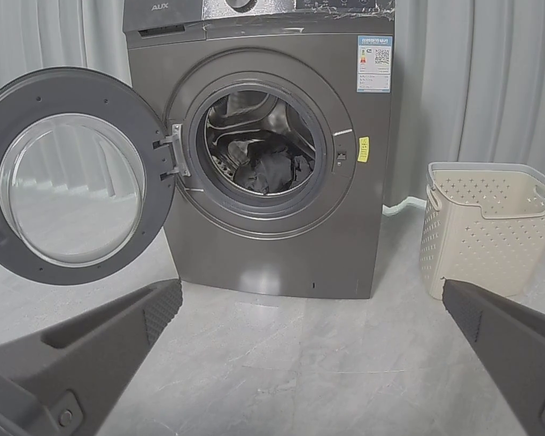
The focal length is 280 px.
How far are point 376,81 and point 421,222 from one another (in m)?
0.804

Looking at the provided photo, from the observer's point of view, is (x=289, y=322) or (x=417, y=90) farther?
(x=417, y=90)

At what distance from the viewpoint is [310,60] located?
1.509ft

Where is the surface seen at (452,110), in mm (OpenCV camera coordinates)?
(722, -402, 912)

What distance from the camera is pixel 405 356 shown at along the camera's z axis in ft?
2.090

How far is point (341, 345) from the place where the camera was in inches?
27.45

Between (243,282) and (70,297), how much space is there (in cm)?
60.6

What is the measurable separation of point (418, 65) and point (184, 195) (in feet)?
3.081

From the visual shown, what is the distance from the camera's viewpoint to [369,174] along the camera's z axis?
0.567 metres

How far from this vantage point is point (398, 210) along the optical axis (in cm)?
116.1

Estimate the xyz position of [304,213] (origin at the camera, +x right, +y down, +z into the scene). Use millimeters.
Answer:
(76, -9, 663)

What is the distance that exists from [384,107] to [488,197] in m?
0.580

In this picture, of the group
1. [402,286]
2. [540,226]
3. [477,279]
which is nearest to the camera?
[540,226]

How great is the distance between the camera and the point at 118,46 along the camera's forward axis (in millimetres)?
1003

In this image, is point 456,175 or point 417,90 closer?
point 456,175

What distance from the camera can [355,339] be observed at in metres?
0.705

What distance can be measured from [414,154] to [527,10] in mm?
781

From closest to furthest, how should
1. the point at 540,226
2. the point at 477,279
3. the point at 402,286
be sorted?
the point at 540,226
the point at 477,279
the point at 402,286

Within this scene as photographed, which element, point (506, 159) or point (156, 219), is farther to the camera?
point (506, 159)

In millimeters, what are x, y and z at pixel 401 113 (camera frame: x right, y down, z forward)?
(493, -388, 939)

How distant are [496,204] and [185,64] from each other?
1003mm

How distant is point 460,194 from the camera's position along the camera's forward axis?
2.540 ft

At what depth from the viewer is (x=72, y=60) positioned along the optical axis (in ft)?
3.460
